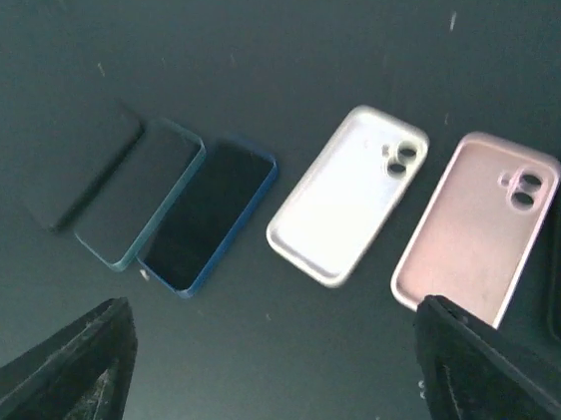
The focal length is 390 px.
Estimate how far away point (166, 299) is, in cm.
34.3
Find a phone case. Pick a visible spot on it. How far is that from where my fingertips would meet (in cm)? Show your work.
Where the fingertips would meet: pixel (275, 317), depth ≈ 9.6 cm
Phone case: pixel (326, 222), depth ≈ 33.2 cm
Forward = object depth − fingertip depth = 33.2 − 9.6 = 23.6 cm
Right of the fingertips ≈ 5.0 cm
Down from the fingertips ≈ 0.2 cm
Distance = √(forward² + right² + down²) = √(23.6² + 5.0² + 0.2²) = 24.1 cm
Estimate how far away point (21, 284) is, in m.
0.386
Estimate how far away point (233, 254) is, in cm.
34.3
